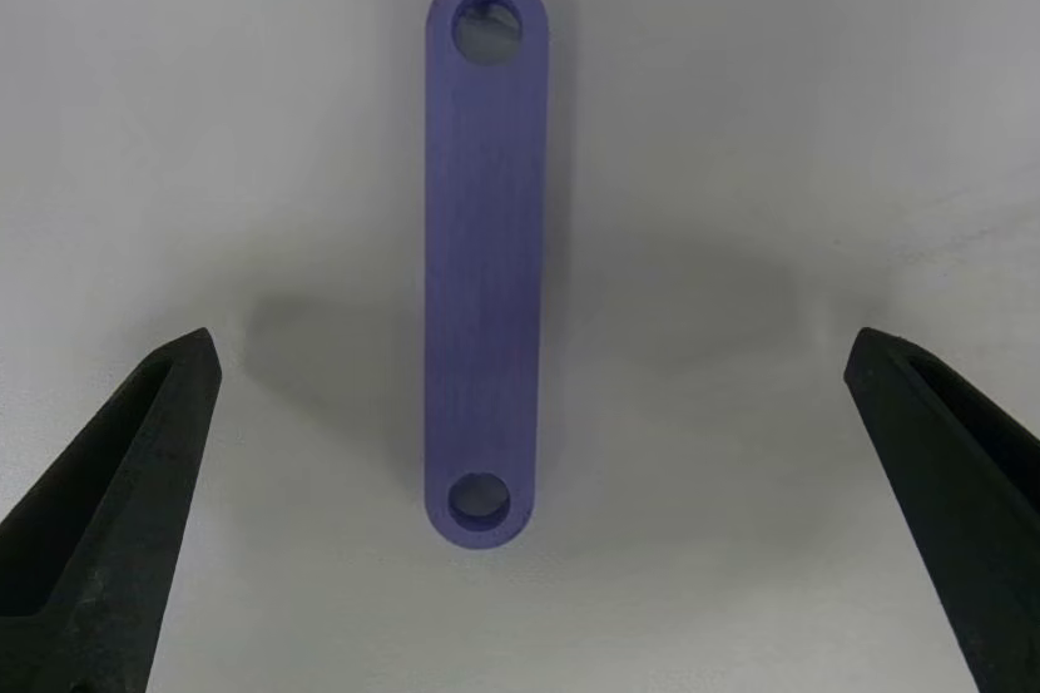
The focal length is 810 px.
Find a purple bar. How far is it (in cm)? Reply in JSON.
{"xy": [488, 261], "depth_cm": 12.3}
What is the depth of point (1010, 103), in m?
0.127
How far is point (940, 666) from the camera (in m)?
0.145
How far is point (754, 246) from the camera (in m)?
0.131
